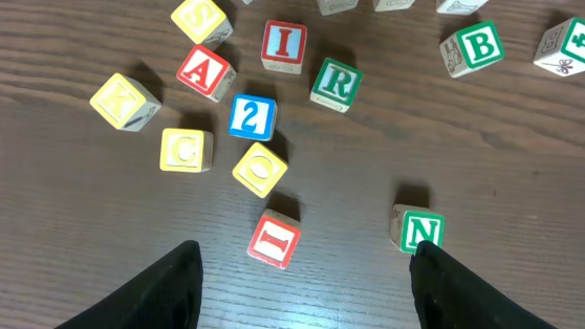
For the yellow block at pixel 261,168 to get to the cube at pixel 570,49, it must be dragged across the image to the right.
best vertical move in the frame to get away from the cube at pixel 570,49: down
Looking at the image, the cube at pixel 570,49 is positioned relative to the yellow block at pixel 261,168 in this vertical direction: up.
